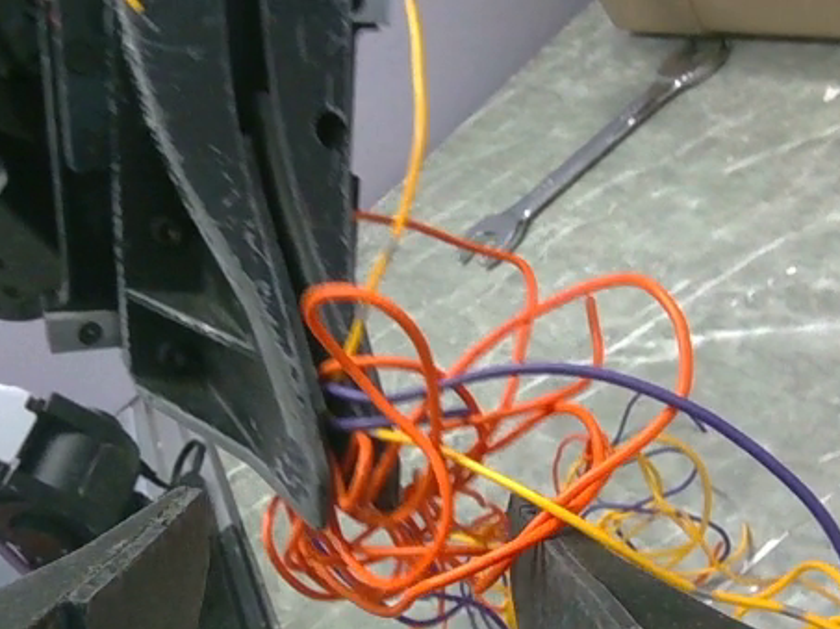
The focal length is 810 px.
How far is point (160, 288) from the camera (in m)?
0.185
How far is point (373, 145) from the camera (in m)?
0.740
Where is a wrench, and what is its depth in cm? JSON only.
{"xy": [696, 60], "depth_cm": 54.0}
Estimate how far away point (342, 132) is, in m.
0.173
